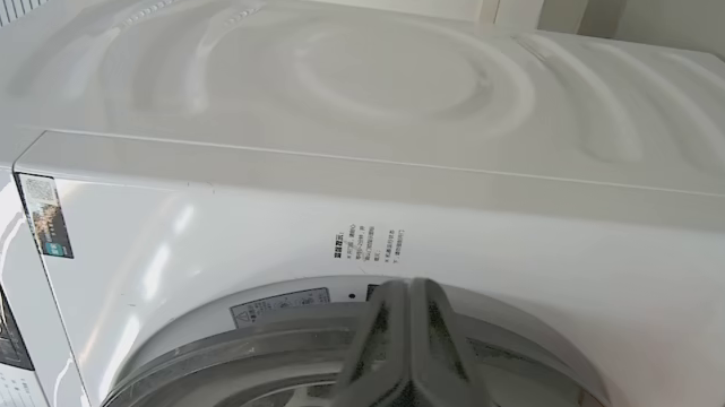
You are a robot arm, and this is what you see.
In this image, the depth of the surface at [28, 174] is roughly 38 centimeters.
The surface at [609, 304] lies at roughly 42 centimeters from the camera.
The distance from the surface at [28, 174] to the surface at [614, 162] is 43 centimeters.
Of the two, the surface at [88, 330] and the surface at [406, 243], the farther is the surface at [88, 330].
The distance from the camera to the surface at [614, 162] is 44 centimeters.
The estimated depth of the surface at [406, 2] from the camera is 124 centimeters.
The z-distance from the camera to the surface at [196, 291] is 43 centimeters.
